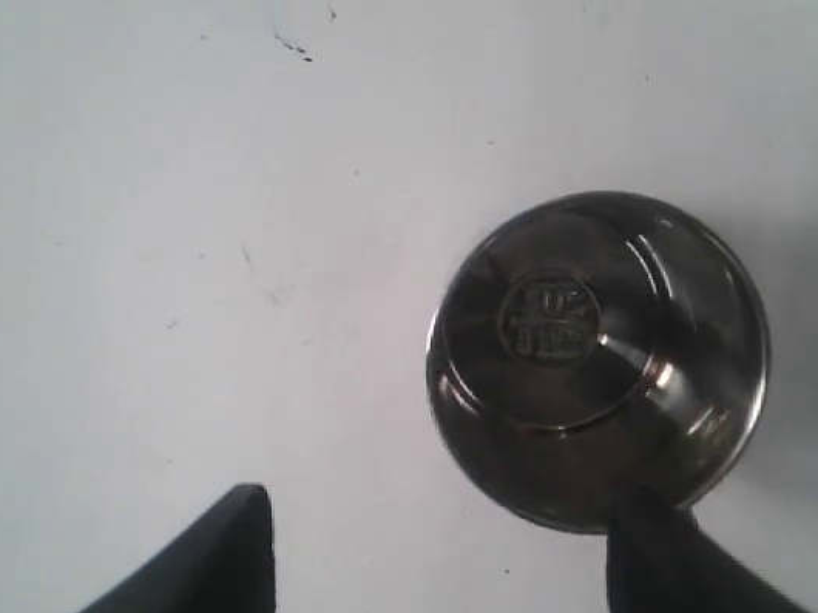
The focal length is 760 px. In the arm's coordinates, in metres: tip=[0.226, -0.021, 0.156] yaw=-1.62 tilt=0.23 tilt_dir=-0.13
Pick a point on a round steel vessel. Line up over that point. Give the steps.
Round steel vessel: at (598, 355)
Going straight down, the gripper lands at: (430, 381)
Offset right in the picture ~ 0.056 m
Offset up in the picture ~ 0.010 m
Picture right, in the arm's axes = (cos(yaw), sin(yaw)) = (cos(-1.62), sin(-1.62)) = (-0.049, -0.999)
Picture up, in the arm's axes = (-sin(yaw), cos(yaw)) = (0.999, -0.049)
Move = offset right * picture right + offset up * picture up = 0.056 * (-0.049, -0.999) + 0.010 * (0.999, -0.049) = (0.007, -0.056) m
Target = tip + move = (0.226, -0.021) + (0.007, -0.056) = (0.233, -0.077) m
Distance to move = sqrt(0.007**2 + (-0.056)**2) = 0.056 m
Lined up to begin with (within 0.02 m)? 0.056 >= 0.02, so no
